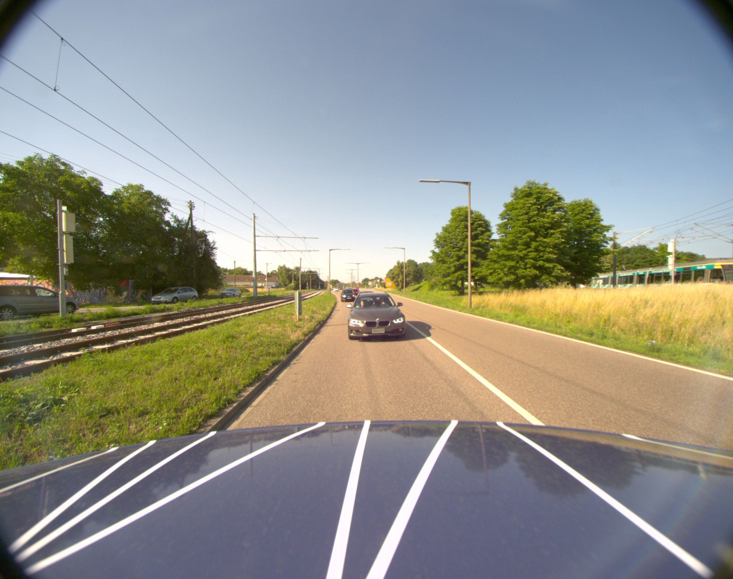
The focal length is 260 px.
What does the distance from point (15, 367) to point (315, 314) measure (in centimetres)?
1042

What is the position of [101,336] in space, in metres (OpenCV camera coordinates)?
(-8.69, 1.45, 8.38)

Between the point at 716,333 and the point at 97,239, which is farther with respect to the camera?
the point at 97,239

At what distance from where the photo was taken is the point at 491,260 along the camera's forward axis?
28040mm

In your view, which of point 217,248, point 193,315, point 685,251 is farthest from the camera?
point 685,251

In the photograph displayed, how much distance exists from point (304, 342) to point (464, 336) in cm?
530

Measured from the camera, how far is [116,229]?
2410 centimetres

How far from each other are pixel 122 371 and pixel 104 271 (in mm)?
28927

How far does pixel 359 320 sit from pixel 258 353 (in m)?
2.83

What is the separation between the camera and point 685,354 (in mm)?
5886

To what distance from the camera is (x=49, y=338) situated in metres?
8.34

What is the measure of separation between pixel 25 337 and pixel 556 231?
31313 millimetres

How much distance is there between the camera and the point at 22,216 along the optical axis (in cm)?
1895

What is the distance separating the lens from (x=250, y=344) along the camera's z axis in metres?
6.34

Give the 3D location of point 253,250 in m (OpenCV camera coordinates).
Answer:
(-13.51, -4.89, 30.35)

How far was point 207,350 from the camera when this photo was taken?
5.48 metres

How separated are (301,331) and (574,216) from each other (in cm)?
3122

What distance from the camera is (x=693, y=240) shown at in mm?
26938

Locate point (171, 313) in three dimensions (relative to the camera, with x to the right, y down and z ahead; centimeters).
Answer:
(-1143, 124, 1497)

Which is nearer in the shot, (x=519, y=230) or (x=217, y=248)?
(x=519, y=230)

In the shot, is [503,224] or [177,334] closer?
[177,334]

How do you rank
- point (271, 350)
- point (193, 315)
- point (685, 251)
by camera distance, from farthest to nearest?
point (685, 251) → point (193, 315) → point (271, 350)

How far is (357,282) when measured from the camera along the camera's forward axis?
76.7 meters
